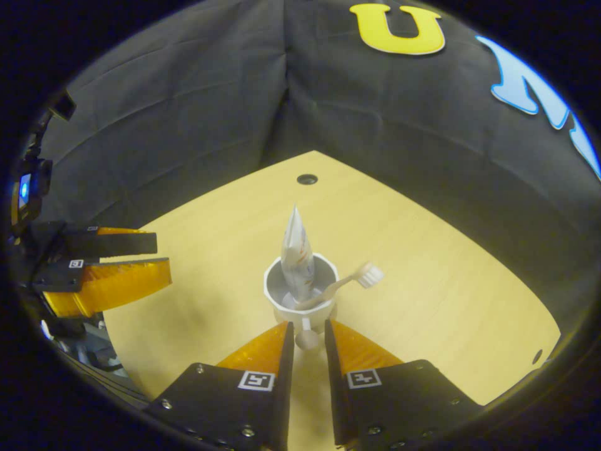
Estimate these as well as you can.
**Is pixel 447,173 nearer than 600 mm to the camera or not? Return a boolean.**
true

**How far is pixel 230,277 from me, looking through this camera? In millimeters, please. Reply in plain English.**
The z-distance from the camera to pixel 230,277 is 318 mm.

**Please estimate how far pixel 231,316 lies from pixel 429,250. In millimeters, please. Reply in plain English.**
The segment joining pixel 231,316 and pixel 429,250 has a length of 353 mm.

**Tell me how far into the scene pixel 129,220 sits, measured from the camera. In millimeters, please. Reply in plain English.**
The distance from the camera to pixel 129,220 is 658 mm.

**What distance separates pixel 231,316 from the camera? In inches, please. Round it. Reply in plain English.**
The camera sees pixel 231,316 at a depth of 10 in.

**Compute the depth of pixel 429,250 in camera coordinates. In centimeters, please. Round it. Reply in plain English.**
From the viewpoint of this photo, pixel 429,250 is 32 cm away.

